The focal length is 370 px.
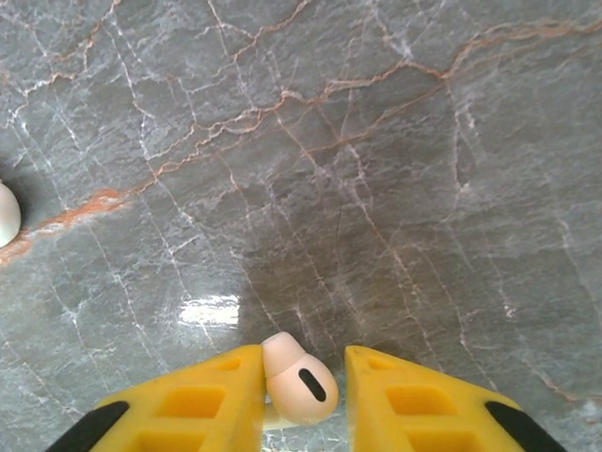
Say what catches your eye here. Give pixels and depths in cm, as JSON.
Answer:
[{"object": "earbud", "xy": [299, 385], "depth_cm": 8.3}]

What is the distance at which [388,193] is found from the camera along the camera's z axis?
8.0cm

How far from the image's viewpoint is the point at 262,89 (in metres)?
0.08

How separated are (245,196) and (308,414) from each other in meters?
0.05

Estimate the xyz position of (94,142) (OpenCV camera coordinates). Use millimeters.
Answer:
(-53, -20, 91)

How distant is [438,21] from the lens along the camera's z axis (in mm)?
71

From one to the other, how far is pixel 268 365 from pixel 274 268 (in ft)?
0.07

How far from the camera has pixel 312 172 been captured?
0.271 ft

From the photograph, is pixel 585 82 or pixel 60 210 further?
pixel 60 210

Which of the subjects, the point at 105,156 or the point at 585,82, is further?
the point at 105,156

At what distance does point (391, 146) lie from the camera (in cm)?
7.8

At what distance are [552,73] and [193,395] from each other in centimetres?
9.3

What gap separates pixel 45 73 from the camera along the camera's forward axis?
3.52 inches

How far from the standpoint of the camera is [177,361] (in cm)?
10.2

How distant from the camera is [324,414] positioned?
0.08 meters

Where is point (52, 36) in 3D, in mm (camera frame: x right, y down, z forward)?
(-60, -44, 87)

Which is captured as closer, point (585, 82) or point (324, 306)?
point (585, 82)

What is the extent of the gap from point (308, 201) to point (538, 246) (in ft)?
0.16
